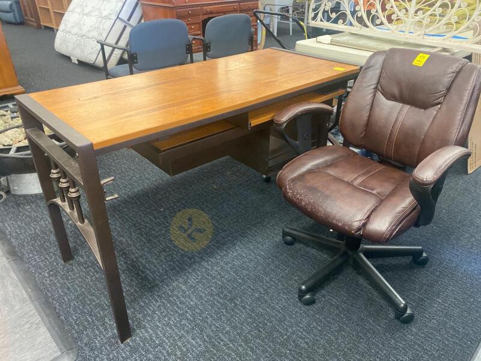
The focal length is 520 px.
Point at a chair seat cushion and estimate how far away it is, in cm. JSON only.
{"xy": [350, 194], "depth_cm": 207.7}
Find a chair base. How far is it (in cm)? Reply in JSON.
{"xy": [358, 259], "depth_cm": 233.6}
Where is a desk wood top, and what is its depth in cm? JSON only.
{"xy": [183, 94], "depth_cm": 220.7}
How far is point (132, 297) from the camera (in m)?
2.292
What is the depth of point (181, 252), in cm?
254.8
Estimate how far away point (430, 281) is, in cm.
236.2
